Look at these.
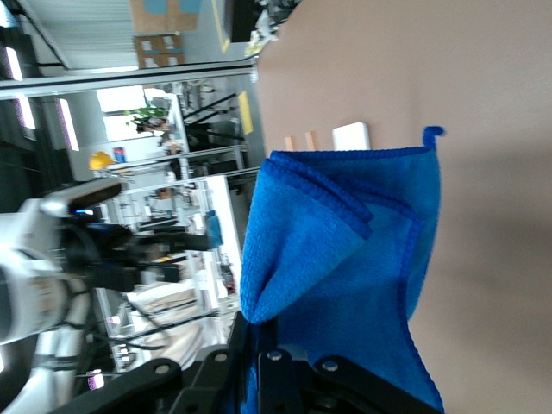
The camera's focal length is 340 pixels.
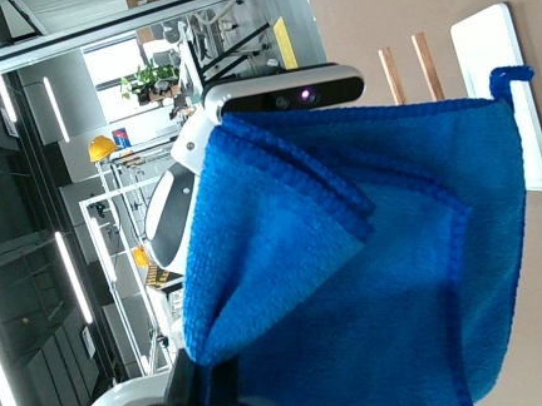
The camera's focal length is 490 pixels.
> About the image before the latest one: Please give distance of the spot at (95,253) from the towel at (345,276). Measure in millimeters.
I'd say 282mm.
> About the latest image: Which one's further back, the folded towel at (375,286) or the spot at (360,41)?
The farther one is the spot at (360,41).
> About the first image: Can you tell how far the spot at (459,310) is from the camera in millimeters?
About 525mm.
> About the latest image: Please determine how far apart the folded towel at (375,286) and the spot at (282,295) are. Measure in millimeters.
About 39mm, straight-line.
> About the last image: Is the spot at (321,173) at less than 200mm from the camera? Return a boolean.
True
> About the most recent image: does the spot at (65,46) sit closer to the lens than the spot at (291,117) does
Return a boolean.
False
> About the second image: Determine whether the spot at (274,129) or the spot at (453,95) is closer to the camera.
That's the spot at (274,129).
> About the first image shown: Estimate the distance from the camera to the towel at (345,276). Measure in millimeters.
Its depth is about 159mm.
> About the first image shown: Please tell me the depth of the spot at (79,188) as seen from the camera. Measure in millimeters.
I'd say 347mm.
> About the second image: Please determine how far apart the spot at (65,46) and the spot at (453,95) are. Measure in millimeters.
~844mm
